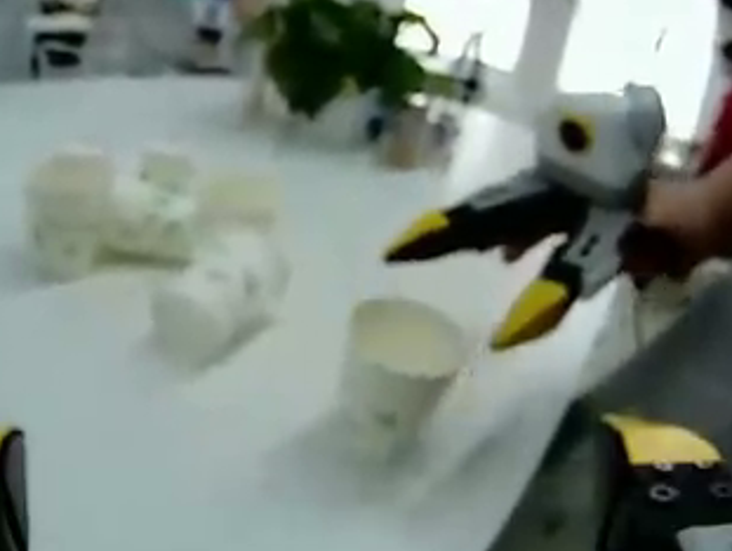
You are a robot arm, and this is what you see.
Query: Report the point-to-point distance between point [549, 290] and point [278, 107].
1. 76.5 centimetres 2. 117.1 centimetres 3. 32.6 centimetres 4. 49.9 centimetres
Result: 1
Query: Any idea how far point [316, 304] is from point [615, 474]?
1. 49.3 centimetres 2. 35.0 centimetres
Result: 2
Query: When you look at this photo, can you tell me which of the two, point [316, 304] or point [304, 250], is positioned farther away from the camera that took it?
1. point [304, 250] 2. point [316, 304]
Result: 1
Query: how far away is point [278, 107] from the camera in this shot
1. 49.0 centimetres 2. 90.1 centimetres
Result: 2
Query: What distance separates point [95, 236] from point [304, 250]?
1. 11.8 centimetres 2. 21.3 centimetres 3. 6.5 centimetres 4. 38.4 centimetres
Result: 2
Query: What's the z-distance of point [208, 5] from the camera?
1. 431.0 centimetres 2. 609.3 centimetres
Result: 1
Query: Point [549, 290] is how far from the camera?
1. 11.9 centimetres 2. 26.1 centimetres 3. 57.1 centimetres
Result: 2
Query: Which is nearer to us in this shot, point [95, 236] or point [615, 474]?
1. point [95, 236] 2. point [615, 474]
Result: 2
